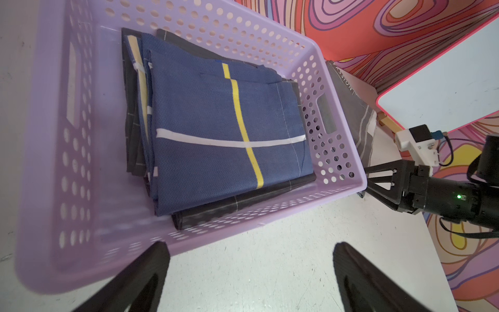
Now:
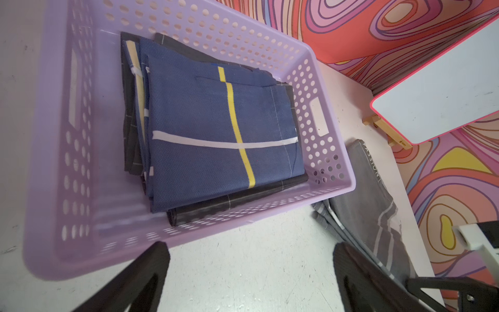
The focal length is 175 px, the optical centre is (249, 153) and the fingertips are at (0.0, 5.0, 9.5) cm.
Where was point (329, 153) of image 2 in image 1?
[338, 152]
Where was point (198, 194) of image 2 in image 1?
[204, 195]
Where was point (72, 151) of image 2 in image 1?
[70, 150]
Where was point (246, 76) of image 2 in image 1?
[251, 73]
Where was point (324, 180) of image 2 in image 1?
[334, 180]
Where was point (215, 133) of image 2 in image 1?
[221, 131]
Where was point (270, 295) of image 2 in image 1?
[280, 301]
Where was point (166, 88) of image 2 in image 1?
[169, 85]
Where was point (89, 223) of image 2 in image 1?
[90, 229]
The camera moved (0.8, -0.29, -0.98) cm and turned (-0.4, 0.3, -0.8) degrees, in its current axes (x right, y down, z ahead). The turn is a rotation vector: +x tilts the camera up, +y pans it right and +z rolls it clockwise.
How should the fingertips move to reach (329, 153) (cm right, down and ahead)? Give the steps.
In image 1: (338, 152)
Lens distortion: small
With the camera's turn undone = (338, 152) rotated by (0.4, -0.3, 0.8) degrees = (337, 152)
Disparity in x = 337 − 329 = 8 px, too small to triangulate
Estimated depth ≈ 29.7 cm
Right of the camera = (x − centre x) × depth ÷ focal length = (329 − 249) × 29.7 ÷ 175 = 13.6 cm
Down from the camera = (y − centre y) × depth ÷ focal length = (153 − 153) × 29.7 ÷ 175 = 0.0 cm
Offset = (right, down, depth) − fingertips = (13.6, 0.0, 29.7) − (0.0, 5.0, 9.5) = (13.6, -5.0, 20.2) cm
Between the fingers? no
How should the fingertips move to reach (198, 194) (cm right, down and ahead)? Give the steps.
In image 1: (204, 195)
Lens distortion: small
With the camera's turn undone = (204, 195) rotated by (0.4, -0.3, 0.8) degrees = (203, 193)
Disparity in x = 203 − 198 = 5 px, too small to triangulate
Estimated depth ≈ 17.4 cm
Right of the camera ≈ -5.1 cm
Down from the camera ≈ 3.8 cm
Offset = (right, down, depth) − fingertips = (-5.1, 3.8, 17.4) − (0.0, 5.0, 9.5) = (-5.1, -1.2, 7.9) cm
Between the fingers? no
